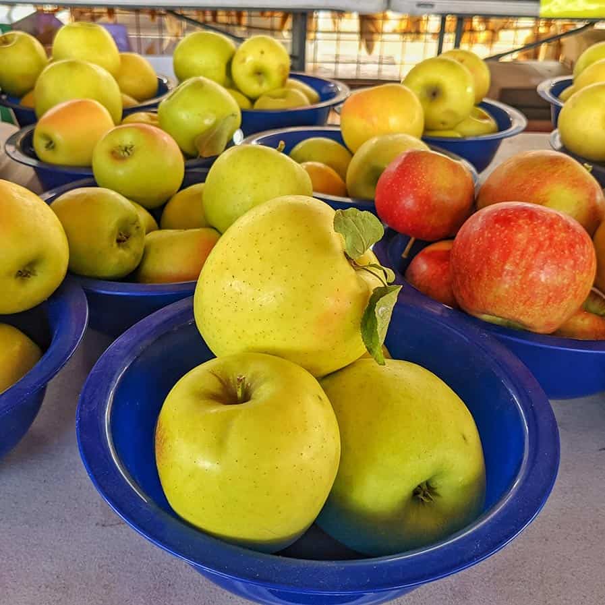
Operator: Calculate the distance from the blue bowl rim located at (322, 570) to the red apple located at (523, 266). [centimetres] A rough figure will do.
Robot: 22 cm
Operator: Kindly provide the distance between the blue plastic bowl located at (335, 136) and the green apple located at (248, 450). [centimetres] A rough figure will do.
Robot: 52 cm
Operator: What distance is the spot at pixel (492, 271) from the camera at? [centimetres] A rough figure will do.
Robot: 51 cm
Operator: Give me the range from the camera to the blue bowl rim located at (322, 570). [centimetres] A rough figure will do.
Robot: 37 cm
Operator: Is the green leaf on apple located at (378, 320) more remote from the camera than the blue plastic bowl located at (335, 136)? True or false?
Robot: False
